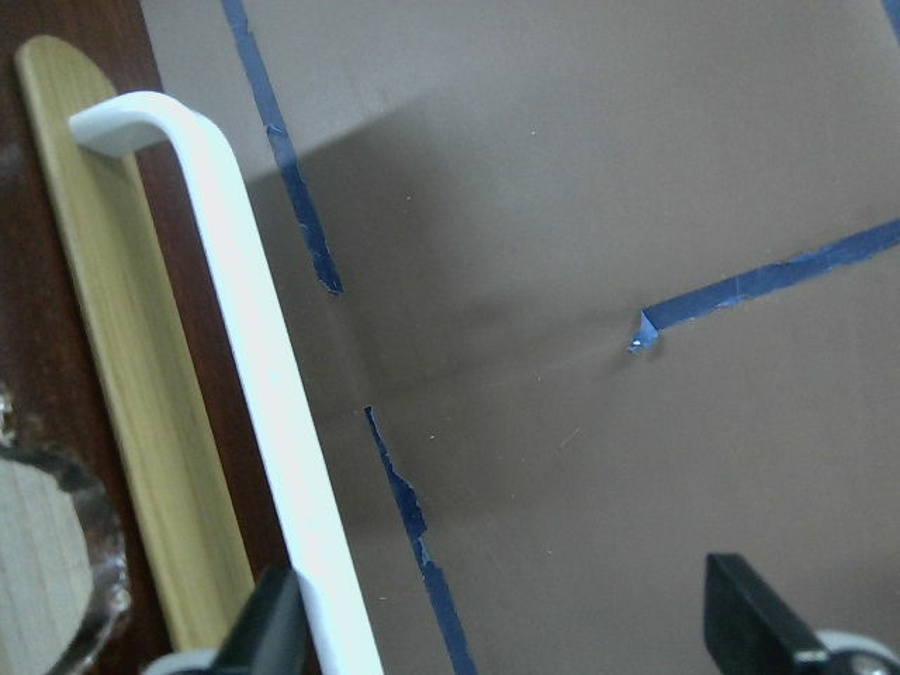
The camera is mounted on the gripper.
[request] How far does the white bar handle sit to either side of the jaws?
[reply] Left 4 inches.
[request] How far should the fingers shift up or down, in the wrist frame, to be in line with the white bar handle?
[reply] Up 4 inches.
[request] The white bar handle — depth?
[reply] ~6 inches.
